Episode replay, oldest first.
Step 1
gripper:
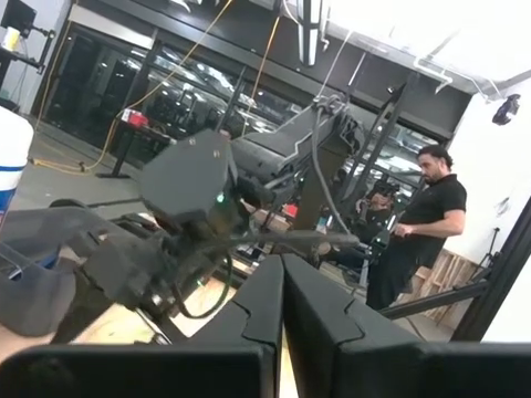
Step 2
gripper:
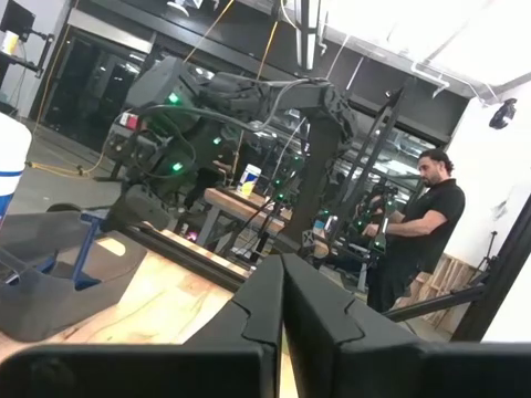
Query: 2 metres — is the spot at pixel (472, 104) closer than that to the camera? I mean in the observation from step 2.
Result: No.
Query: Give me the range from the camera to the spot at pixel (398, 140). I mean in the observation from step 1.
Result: 4.06 metres.
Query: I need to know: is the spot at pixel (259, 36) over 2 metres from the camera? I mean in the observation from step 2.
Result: Yes.
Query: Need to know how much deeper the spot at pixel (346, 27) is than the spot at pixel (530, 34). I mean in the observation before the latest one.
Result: 0.98 metres.
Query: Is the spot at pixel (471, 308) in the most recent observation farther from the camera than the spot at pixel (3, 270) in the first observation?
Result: Yes.
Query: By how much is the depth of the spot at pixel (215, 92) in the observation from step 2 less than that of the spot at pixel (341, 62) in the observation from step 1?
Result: 3.64 metres.
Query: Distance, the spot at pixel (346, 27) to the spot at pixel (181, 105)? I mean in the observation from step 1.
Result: 2.06 metres.
